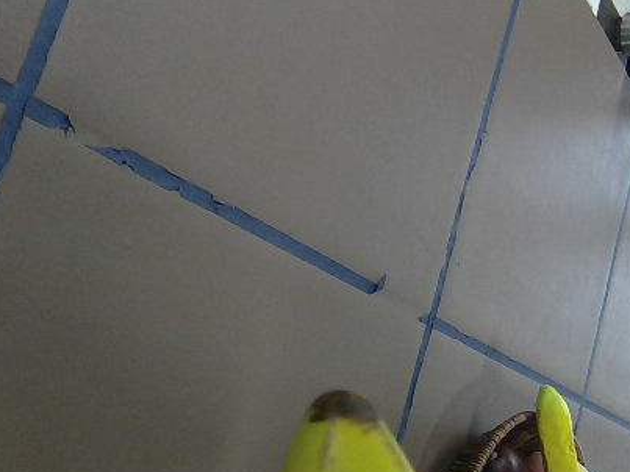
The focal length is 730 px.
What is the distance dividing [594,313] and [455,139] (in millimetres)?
373

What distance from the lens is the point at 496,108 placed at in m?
0.640

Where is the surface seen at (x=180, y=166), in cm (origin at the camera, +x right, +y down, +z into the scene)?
(-7.2, -3.7, 39.0)

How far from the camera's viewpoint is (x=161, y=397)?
1.292 ft

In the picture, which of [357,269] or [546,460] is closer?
[357,269]

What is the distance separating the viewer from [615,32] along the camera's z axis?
834mm

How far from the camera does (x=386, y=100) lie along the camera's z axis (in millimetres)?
521

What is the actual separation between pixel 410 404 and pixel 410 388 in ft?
0.043

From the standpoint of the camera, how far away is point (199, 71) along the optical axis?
39.3 cm

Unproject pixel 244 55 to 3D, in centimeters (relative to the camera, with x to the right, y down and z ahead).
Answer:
(-4.0, -10.3, 41.7)

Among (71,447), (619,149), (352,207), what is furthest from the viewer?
(619,149)

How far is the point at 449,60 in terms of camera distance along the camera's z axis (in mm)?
576

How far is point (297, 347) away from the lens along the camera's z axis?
47.3cm

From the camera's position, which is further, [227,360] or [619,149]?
[619,149]

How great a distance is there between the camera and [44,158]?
0.331m

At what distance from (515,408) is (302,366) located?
32.8cm

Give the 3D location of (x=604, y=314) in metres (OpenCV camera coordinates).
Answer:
(0.345, 0.094, 0.878)

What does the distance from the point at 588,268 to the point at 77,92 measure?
652mm

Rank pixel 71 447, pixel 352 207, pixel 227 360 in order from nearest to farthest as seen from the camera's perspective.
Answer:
pixel 71 447 → pixel 227 360 → pixel 352 207

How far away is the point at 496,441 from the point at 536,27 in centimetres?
37.6

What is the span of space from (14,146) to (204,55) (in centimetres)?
12.0

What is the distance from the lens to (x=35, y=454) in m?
0.340

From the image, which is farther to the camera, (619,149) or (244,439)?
(619,149)
